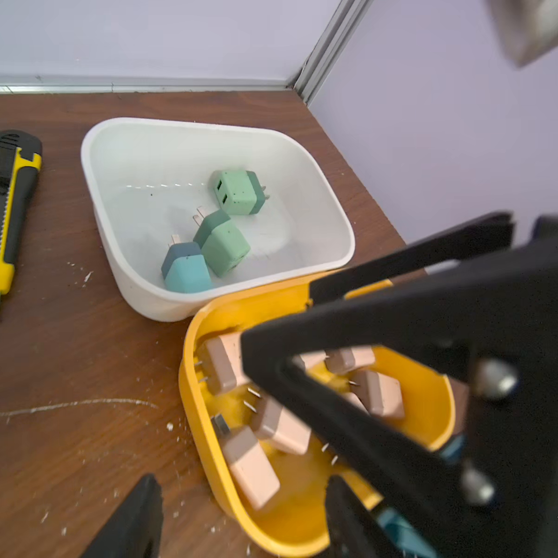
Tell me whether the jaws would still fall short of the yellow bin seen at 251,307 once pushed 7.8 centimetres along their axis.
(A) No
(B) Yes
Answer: B
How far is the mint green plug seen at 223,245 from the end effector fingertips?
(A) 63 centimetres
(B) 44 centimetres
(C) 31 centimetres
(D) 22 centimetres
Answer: D
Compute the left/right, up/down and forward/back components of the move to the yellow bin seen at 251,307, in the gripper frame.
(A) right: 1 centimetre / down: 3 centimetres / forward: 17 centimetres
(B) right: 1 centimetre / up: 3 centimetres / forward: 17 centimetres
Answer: A
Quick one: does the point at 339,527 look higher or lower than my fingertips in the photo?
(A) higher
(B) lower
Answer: B
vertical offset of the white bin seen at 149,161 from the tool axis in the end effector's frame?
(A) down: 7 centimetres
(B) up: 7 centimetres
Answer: B
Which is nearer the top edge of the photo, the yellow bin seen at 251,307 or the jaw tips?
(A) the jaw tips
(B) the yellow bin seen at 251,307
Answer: B
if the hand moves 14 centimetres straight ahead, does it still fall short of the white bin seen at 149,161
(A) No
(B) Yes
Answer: B
